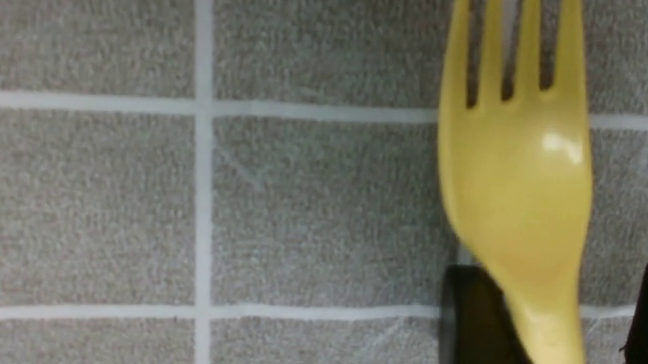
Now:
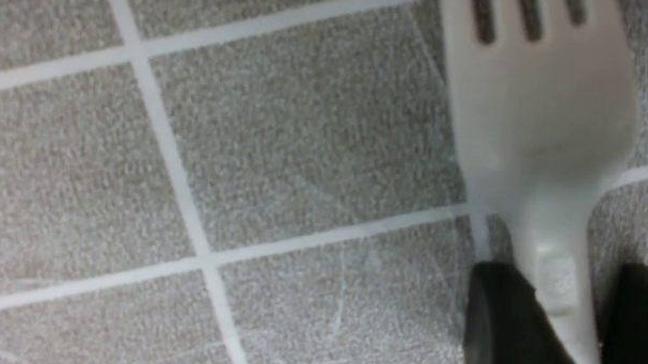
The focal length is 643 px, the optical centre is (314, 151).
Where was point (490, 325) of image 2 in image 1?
on the gripper
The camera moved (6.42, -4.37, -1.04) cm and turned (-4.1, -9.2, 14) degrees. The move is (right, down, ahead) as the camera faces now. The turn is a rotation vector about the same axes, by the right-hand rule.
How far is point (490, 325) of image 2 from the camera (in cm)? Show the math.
Match in image 1: it moves with the camera, so can't triangulate
Estimated depth: about 8.9 cm
